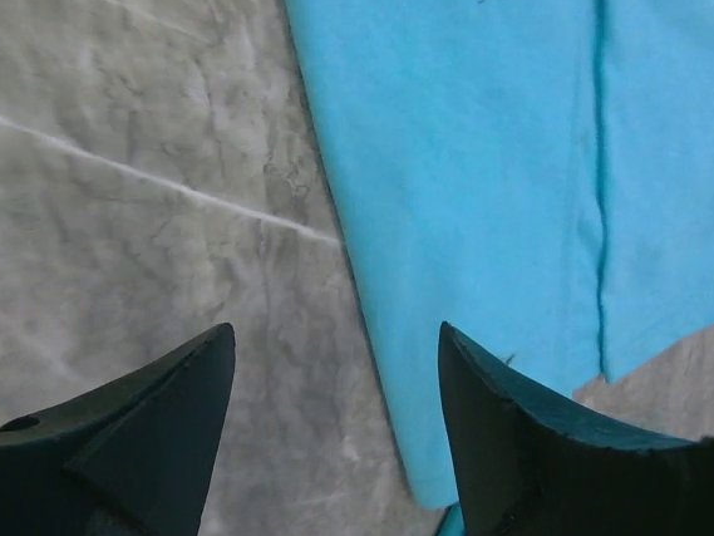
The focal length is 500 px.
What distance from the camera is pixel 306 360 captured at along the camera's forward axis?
0.195 m

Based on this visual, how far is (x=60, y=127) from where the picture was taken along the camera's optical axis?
0.132 meters

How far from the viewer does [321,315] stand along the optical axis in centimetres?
18.9

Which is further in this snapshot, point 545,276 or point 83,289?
point 545,276

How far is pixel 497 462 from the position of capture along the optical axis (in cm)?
8.4

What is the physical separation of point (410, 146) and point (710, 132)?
6.49 inches

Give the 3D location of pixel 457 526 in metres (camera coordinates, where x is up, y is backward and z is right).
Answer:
(-0.142, -0.268, 0.055)

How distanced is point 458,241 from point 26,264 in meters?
0.149

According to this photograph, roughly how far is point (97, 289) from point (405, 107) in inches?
4.56

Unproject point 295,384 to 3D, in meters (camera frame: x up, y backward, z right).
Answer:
(-0.047, -0.197, -0.025)

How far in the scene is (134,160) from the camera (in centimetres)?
14.2

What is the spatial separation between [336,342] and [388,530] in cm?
12.9

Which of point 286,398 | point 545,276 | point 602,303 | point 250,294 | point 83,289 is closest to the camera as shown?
point 83,289

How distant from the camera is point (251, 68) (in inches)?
5.73

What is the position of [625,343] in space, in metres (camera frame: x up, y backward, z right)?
(-0.042, -0.271, 0.148)

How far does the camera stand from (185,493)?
0.102m

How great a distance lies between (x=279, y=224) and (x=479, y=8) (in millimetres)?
98

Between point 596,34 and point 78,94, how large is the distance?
0.181m

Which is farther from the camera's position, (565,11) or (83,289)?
(565,11)

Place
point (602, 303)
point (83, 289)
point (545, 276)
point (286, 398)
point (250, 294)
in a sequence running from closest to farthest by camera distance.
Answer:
point (83, 289), point (250, 294), point (286, 398), point (545, 276), point (602, 303)

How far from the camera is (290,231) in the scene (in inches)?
6.71

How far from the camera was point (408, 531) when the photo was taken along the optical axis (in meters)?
0.267

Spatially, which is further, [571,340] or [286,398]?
[571,340]
